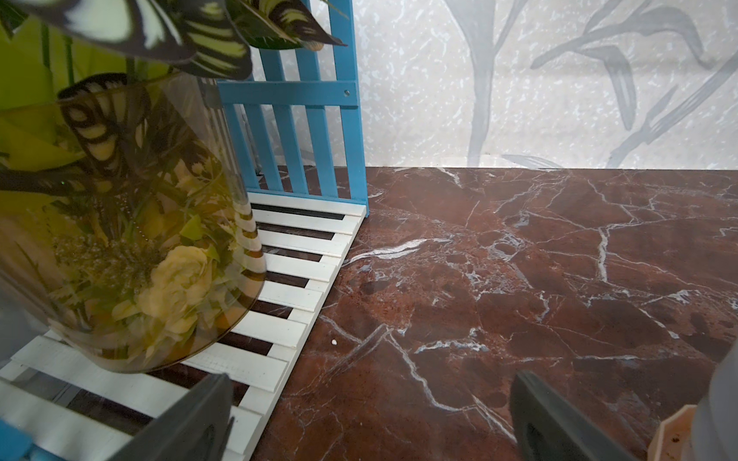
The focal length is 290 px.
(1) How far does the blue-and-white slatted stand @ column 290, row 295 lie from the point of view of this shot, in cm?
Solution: Looks like 24.8 cm.
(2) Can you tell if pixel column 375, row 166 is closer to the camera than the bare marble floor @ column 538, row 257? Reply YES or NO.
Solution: NO
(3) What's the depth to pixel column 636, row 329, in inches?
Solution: It's roughly 8.9 in from the lens.
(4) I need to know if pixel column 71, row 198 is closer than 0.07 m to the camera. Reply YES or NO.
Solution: NO
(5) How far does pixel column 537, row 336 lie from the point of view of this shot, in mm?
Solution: 227 mm, roughly.
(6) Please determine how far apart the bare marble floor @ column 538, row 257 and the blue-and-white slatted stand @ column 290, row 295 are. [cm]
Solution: Best guess: 24.1 cm.
